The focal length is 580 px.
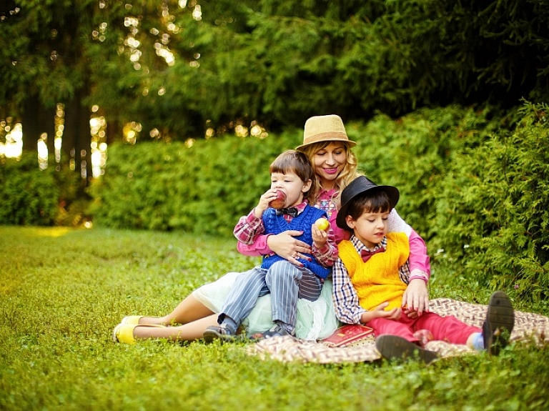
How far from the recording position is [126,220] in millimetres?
14336

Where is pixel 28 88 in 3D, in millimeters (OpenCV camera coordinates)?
(-6433, -3071, 15180)

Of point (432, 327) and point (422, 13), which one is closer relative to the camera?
point (432, 327)

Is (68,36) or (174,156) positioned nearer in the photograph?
(174,156)

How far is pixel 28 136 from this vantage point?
16.7 metres

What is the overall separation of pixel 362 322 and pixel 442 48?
5.34m

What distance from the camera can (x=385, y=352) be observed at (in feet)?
10.9

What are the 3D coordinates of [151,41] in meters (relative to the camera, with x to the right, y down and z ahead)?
(-3.19, -4.28, 15.09)

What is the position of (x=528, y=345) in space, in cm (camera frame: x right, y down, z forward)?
(159, 88, 363)

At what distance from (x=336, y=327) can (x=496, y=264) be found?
2.41 m

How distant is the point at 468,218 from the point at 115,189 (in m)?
9.90

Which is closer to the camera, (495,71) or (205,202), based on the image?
(495,71)

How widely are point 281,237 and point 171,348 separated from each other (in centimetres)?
107

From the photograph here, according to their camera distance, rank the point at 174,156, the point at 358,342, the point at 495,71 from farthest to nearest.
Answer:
the point at 174,156 → the point at 495,71 → the point at 358,342

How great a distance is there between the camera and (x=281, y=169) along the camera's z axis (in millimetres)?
4266

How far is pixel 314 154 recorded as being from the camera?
458cm

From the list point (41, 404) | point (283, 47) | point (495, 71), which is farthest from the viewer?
point (283, 47)

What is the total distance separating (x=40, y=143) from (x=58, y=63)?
3.03 meters

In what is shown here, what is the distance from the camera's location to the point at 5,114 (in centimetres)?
1708

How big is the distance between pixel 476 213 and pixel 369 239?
8.89 ft

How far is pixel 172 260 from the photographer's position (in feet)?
28.6

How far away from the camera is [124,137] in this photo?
58.6ft

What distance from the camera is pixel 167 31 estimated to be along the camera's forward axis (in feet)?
52.0
